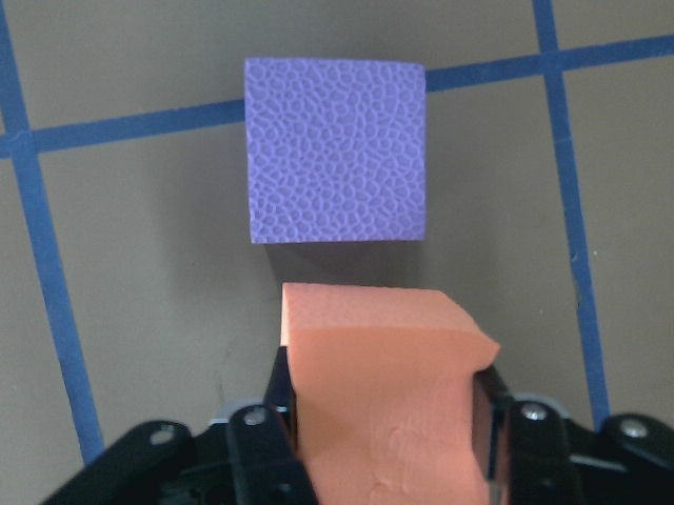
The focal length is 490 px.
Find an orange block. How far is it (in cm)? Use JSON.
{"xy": [384, 389], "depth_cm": 12.6}
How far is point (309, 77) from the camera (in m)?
0.160
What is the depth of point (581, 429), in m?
0.104
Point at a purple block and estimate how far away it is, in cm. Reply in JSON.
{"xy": [334, 149], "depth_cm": 16.2}
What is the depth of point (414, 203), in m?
0.166
